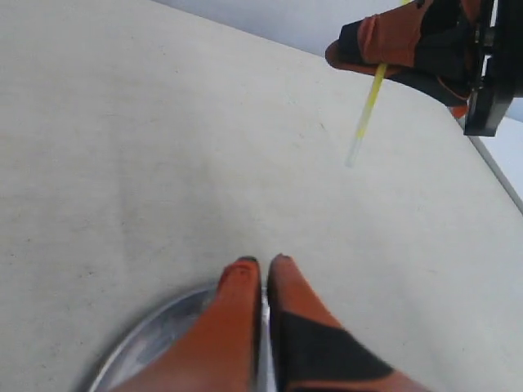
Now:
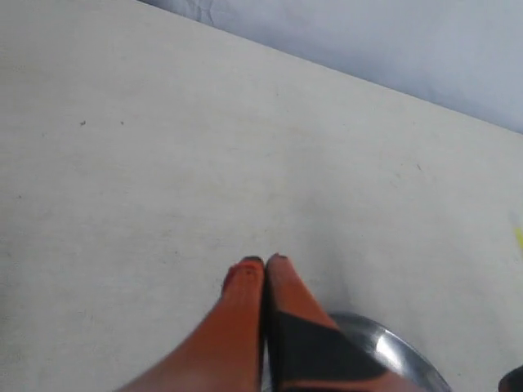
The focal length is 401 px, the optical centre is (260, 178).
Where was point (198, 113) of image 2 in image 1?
[61, 75]
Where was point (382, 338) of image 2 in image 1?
hidden
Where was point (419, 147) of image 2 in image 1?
[322, 105]
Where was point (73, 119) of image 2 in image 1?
out of view
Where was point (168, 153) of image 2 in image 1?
[20, 124]
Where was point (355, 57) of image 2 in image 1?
[251, 14]
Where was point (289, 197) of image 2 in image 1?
[180, 165]
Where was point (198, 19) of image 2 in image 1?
out of view
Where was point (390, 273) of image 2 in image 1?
[294, 235]
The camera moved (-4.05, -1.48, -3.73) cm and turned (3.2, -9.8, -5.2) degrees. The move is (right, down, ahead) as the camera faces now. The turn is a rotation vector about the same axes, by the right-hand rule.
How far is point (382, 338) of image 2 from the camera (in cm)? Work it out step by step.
In image 1: hidden, so can't triangulate
Depth by eye ≈ 36.0 cm
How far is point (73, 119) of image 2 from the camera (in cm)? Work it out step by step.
In image 1: out of view, so can't triangulate
Depth by eye ≈ 36.7 cm
